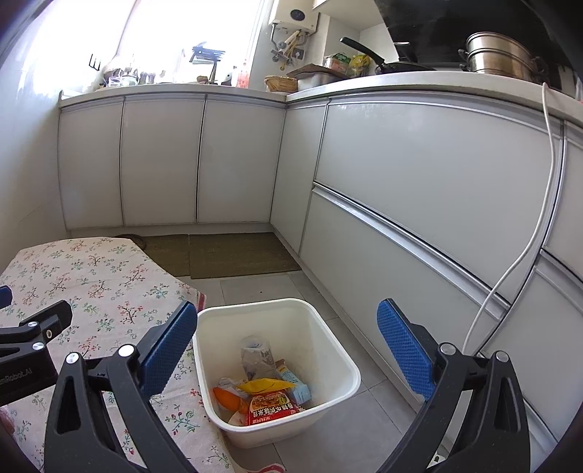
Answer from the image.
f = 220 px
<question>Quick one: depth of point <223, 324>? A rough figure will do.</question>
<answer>~37 cm</answer>
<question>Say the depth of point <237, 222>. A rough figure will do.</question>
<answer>~118 cm</answer>
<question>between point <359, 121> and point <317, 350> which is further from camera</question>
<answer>Point <359, 121></answer>
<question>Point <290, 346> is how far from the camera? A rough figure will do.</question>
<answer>~45 cm</answer>
